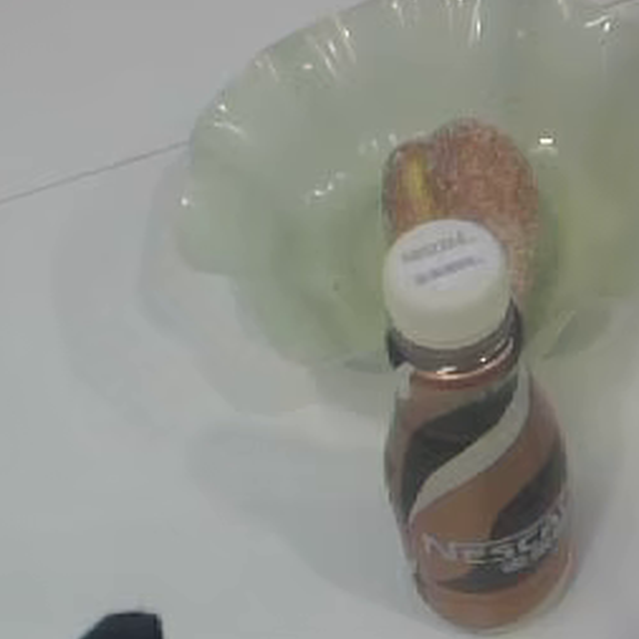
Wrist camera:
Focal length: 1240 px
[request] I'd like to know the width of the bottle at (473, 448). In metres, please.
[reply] 0.048 m
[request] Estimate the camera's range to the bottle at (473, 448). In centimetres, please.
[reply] 34.5 cm
